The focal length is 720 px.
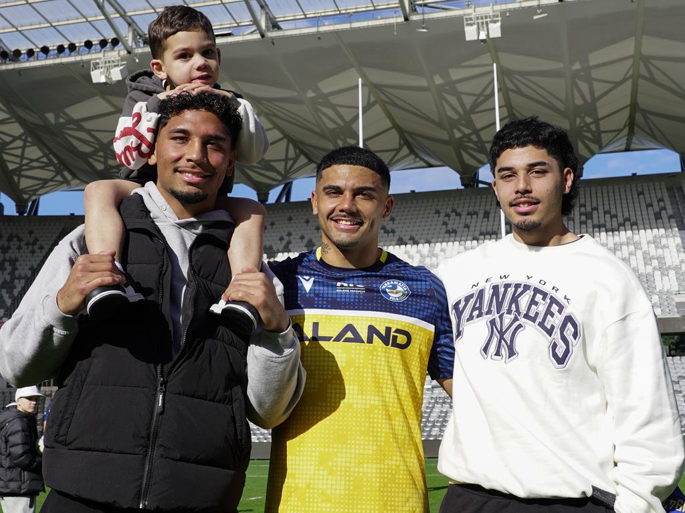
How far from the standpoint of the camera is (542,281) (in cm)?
251

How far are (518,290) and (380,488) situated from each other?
2.77 feet

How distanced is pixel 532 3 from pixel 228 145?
17007 millimetres

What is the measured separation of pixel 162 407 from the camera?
81.0 inches

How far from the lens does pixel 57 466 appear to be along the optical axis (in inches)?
79.4

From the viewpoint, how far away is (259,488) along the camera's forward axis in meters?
10.7

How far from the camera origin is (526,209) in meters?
2.58

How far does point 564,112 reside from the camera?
2391 centimetres

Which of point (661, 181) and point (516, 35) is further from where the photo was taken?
point (661, 181)

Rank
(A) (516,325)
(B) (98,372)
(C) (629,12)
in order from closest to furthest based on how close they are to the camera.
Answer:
(B) (98,372) < (A) (516,325) < (C) (629,12)

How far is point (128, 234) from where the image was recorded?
228 cm

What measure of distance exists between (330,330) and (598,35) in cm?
1871

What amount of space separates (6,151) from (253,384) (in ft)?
99.0

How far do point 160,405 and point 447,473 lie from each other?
1.06 metres

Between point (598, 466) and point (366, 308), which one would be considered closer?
point (598, 466)

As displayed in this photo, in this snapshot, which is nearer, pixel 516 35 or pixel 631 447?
pixel 631 447

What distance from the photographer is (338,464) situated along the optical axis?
2545 mm

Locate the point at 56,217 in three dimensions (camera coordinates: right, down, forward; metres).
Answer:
(-13.46, -1.84, 33.97)

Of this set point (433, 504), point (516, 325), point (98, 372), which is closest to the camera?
point (98, 372)

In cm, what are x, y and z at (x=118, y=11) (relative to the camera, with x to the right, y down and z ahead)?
(-606, -664, 1955)

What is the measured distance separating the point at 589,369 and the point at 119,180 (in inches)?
67.4

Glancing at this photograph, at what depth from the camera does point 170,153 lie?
234cm

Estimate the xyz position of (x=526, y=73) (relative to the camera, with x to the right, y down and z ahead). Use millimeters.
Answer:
(5456, -5436, 21438)
